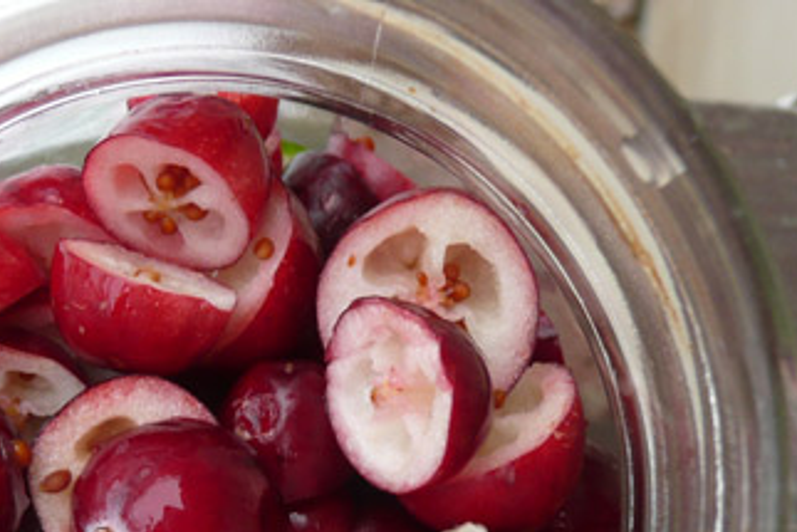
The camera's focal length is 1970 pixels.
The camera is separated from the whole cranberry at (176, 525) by 15 cm.
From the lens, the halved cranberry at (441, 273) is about 16 cm away.
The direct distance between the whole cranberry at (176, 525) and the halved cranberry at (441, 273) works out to 3 cm.
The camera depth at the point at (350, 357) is 15 cm.
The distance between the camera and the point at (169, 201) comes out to 16 cm.
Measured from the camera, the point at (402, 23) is 16 cm away.
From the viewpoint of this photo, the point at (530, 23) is 16 cm away.
